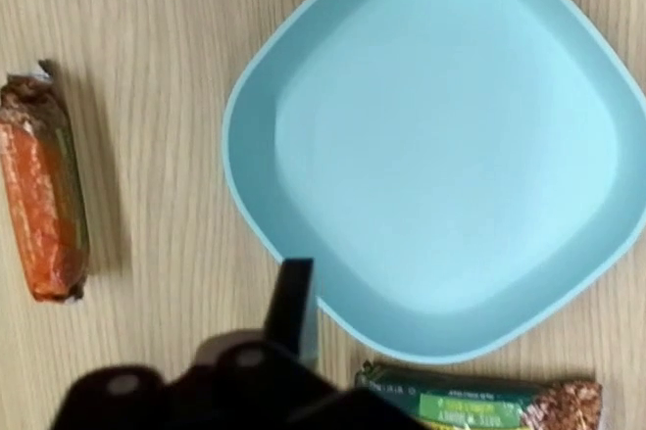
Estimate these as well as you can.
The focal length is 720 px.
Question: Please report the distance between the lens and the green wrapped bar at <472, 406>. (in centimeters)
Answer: 37.3 cm

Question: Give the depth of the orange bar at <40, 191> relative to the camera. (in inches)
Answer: 14.4 in

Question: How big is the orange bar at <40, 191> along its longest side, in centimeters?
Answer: 12.0 cm

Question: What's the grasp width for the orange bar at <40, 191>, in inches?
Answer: 1.4 in

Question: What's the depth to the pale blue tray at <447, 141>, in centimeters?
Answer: 36.4 cm

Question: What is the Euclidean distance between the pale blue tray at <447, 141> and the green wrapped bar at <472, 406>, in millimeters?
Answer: 138 mm

